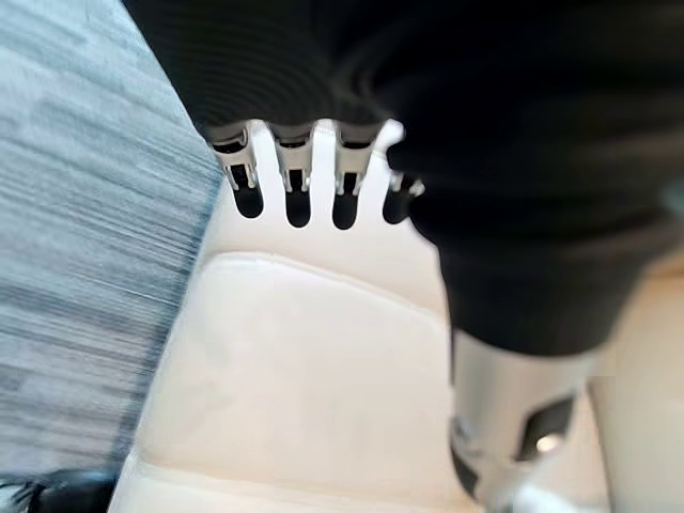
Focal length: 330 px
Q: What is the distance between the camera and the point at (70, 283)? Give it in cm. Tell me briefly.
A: 52 centimeters or so.
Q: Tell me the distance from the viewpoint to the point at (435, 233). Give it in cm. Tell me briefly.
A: Estimated at 7 centimeters.
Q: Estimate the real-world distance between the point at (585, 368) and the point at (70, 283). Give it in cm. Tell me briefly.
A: 66 centimeters
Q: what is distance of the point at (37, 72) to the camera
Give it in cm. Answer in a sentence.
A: It's roughly 59 centimeters from the lens.
